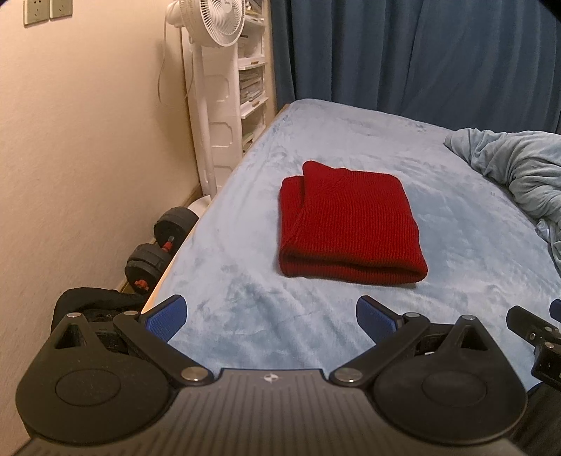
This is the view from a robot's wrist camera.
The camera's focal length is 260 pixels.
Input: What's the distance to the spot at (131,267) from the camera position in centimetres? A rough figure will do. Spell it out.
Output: Eighty-one centimetres.
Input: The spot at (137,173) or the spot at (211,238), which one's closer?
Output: The spot at (211,238).
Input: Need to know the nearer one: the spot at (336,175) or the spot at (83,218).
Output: The spot at (336,175).
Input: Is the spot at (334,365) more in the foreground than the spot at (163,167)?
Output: Yes.
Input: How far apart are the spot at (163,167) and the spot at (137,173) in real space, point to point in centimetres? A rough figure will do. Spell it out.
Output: Seventeen centimetres.
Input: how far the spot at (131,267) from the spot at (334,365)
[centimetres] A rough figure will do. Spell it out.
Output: Seventy-seven centimetres.
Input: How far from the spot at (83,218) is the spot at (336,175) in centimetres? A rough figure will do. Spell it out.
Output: Seventy-one centimetres.
